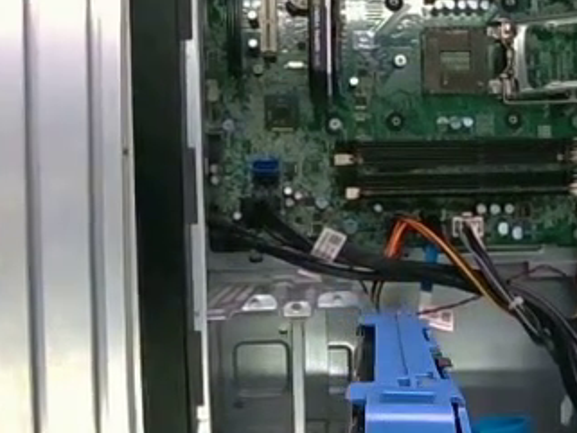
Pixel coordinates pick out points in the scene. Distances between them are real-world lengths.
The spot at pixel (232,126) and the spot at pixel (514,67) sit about 0.181 m from each other.
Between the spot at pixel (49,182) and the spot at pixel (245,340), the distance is 0.162 m.
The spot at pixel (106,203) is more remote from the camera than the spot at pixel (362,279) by 0.079 m.
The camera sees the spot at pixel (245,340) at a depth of 0.469 m.
